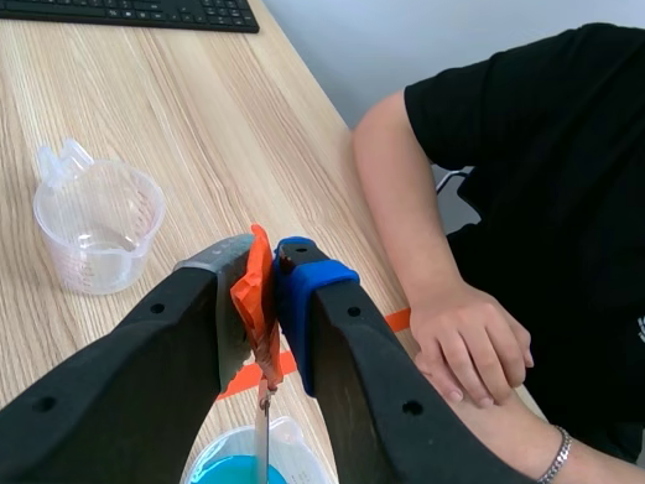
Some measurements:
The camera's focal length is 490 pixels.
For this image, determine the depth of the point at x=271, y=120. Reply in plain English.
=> Roughly 634 millimetres.
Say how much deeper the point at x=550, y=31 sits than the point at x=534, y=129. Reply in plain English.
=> The point at x=550, y=31 sits 228 millimetres further back.
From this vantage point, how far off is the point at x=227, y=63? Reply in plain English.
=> Around 670 millimetres.
